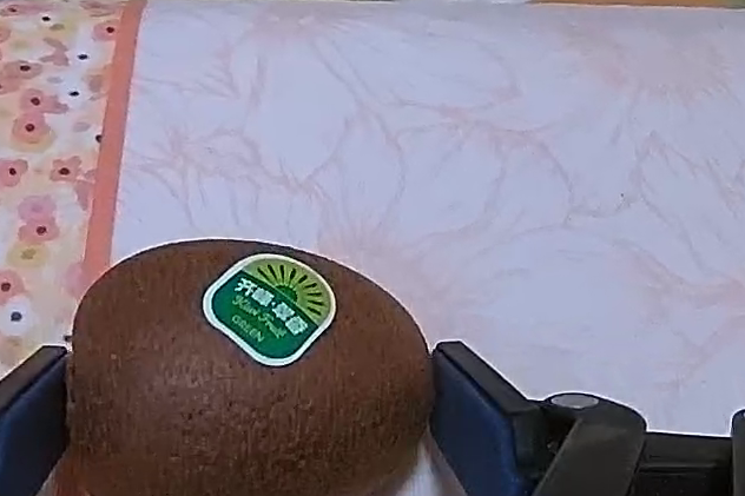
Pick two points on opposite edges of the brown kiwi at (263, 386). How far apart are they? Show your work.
Actual span: about 5.8 cm
Opposite edges: (69, 402), (429, 374)
Span in the image = sqrt((429 - 69)^2 + (402 - 374)^2) = 361 px
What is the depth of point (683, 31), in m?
0.245
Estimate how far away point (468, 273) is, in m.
0.188
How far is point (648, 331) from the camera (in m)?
0.179
